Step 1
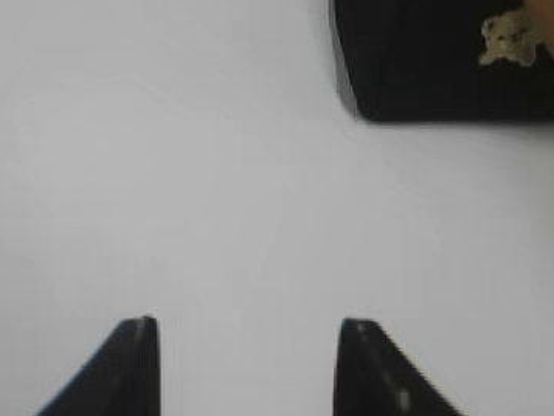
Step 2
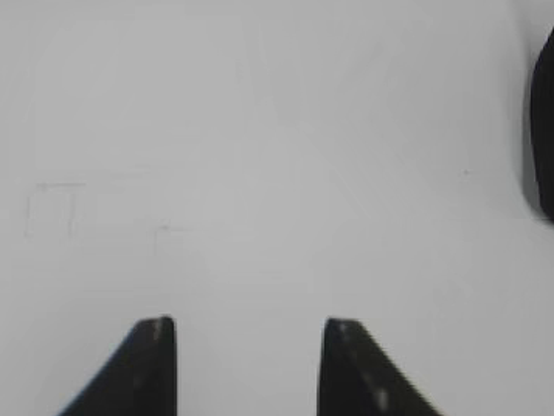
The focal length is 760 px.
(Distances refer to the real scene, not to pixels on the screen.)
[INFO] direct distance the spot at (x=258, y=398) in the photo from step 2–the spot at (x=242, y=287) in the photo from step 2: 5.6 cm
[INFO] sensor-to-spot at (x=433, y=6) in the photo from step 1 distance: 34.3 cm
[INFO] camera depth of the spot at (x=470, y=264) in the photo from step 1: 35.8 cm
